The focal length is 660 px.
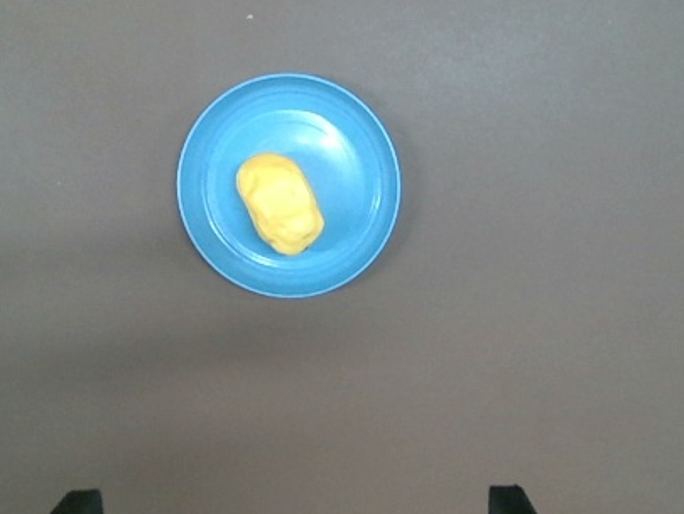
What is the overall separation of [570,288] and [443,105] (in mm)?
208

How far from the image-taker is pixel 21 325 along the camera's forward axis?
2.059 feet

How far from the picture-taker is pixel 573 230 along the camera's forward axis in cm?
60.4

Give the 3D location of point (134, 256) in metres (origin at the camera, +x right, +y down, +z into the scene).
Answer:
(-0.195, -0.001, 0.613)

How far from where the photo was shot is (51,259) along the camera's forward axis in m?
0.61

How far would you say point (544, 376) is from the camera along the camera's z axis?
0.63 metres

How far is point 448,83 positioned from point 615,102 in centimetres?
15.0

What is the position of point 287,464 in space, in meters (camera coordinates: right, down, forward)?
(-0.054, 0.207, 0.651)

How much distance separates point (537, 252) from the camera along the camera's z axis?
609 mm

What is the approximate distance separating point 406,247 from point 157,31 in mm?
294

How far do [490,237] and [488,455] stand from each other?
21.9cm

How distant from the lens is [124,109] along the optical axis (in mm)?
587

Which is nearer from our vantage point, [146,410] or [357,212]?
[357,212]

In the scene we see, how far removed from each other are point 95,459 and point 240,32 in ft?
1.43

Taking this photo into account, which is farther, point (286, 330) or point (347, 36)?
point (286, 330)

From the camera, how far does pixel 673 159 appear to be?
590mm

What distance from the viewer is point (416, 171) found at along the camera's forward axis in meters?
0.60

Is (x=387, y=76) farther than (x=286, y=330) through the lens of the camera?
No

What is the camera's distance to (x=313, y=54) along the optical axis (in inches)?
22.70

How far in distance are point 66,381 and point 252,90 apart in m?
0.34

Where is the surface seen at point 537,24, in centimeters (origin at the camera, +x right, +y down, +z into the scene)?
(17.1, -20.3, 57.0)
